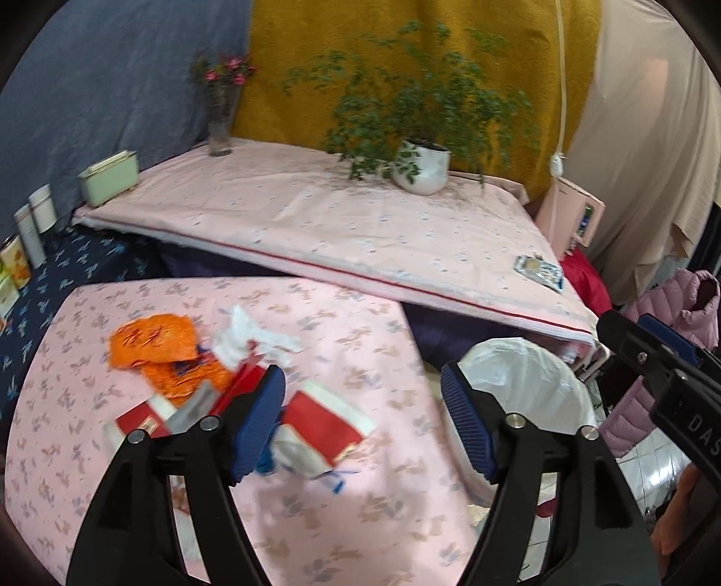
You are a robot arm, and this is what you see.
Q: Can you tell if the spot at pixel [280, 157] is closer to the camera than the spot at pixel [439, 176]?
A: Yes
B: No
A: B: No
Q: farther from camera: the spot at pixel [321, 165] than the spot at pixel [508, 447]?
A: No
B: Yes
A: B: Yes
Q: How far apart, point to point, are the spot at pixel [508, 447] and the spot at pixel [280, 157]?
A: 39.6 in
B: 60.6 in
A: A: 39.6 in
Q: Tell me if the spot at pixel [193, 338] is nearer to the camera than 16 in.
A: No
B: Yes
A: B: Yes
